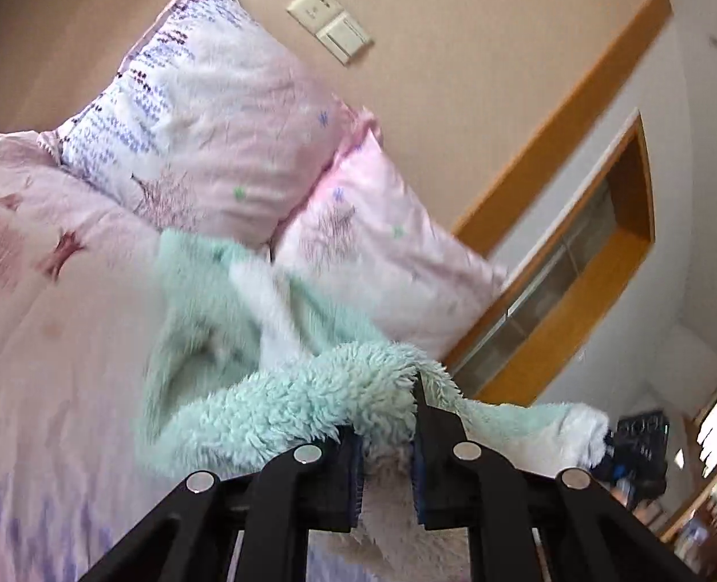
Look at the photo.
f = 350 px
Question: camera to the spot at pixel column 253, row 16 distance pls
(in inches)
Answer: 19.6 in.

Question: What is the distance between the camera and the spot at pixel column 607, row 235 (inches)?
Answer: About 71.8 in.

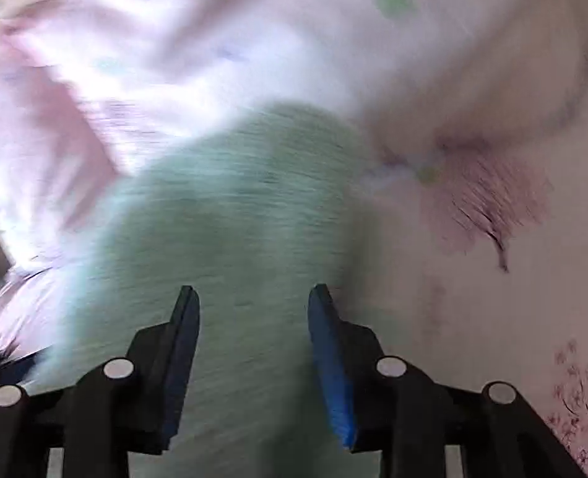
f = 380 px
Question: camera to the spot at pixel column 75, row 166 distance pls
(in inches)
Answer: 19.0 in.

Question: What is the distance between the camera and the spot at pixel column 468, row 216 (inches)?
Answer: About 11.4 in.

